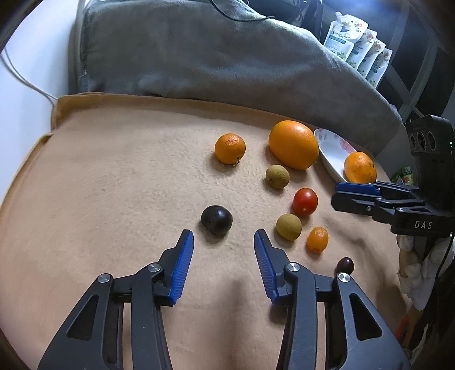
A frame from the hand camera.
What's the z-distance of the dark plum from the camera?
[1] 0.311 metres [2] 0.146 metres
2
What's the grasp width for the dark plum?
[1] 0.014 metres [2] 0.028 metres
2
